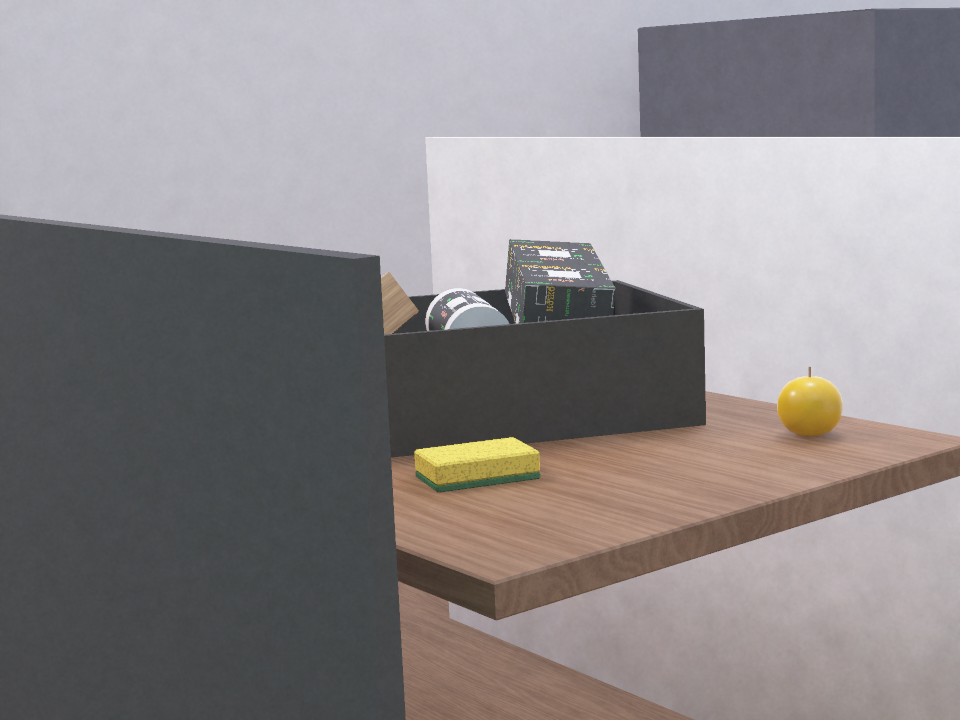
Camera-to-box at pixel (x=556, y=281) range? Reply in plain English.
Answer:
156 cm or so.
How far into the scene is the sponge at pixel (x=477, y=464), counting from the camera? Reply in plain English.
Answer:
It's 136 cm away.
Now determine: the spot at pixel (x=285, y=567) or the spot at pixel (x=584, y=281), which is farther from the camera? Reply in plain English.
Answer:
The spot at pixel (x=584, y=281) is further.
Of the spot at pixel (x=606, y=248) and the spot at pixel (x=477, y=320), which one is farther from the camera? Reply in plain English.
Answer:
That's the spot at pixel (x=606, y=248).
Compared with the spot at pixel (x=402, y=318), is the spot at pixel (x=777, y=377) farther from the camera?
Answer:
Yes.
please estimate depth for the spot at pixel (x=447, y=439)
Reply in plain English.
Answer:
Its depth is about 150 cm.
